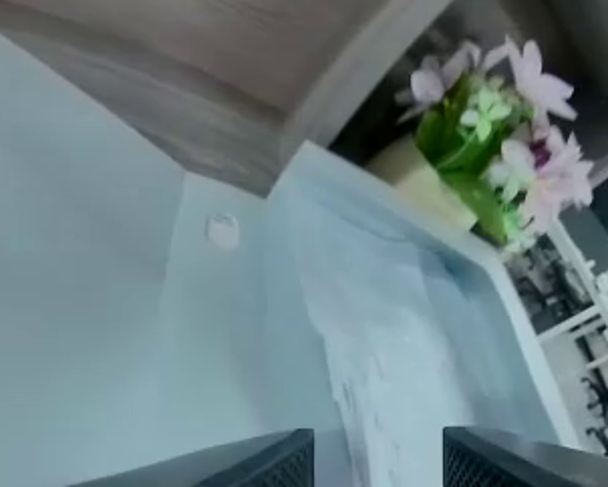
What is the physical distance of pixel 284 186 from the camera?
21.3 centimetres

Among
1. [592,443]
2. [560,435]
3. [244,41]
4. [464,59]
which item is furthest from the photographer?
[592,443]

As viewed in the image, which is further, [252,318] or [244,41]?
[244,41]

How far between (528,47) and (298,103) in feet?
0.638

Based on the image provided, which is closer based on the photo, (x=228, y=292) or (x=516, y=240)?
(x=228, y=292)

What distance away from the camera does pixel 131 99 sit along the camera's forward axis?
221 millimetres

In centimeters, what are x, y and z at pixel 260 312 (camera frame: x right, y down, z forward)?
(-2.5, 3.9, 17.0)

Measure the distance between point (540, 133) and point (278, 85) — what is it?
9.67 inches

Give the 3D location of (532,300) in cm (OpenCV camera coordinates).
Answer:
(243.1, 57.5, 262.6)

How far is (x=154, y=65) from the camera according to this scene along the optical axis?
0.834ft

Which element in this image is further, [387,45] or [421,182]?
[421,182]

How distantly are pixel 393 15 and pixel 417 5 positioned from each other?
20 mm

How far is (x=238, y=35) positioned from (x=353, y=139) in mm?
151

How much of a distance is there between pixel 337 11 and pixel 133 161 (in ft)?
0.684

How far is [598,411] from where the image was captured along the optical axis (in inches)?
84.29

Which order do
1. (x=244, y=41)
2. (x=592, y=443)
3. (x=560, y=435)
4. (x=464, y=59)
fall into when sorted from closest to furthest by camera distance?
(x=560, y=435), (x=464, y=59), (x=244, y=41), (x=592, y=443)

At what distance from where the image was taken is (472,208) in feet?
0.715

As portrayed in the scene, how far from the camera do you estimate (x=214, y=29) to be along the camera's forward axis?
0.257m

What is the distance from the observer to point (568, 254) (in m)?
1.723

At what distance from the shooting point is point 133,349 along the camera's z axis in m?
0.127

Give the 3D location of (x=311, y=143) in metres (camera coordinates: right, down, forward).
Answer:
(0.003, -0.064, 0.195)

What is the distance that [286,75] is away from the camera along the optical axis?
291 millimetres

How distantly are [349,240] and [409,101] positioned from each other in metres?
0.133
